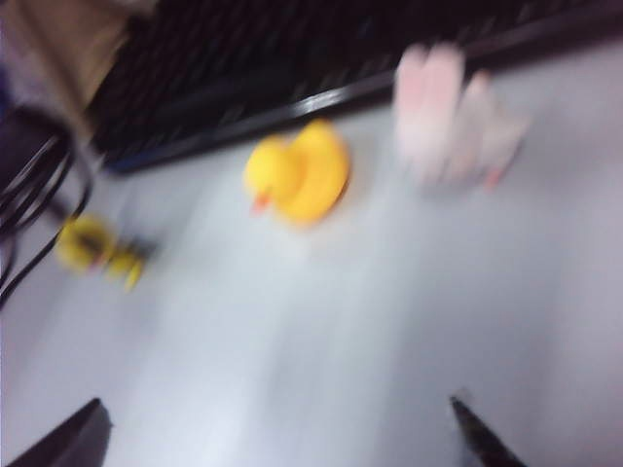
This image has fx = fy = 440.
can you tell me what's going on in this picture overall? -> it's a blurry view of a pale tabletop with a few small toy-like things on it, including a yellow duck, a pink and white figure and something yellow and black. a black keyboard runs along the top and some dark cables are bunched up on the left. the dark tips at the bottom corners look like the gripper's fingers.
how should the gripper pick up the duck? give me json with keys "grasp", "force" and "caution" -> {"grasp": "close the fingers around the sides of the body", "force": "gentle", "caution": "avoid bumping the keyboard just behind it"}
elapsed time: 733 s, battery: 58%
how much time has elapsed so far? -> 733 seconds have elapsed.
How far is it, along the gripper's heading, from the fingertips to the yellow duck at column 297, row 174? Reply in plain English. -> 129 mm along the approach axis.
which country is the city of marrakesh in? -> morocco
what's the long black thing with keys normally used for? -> it's normally used for typing text and commands into a computer.
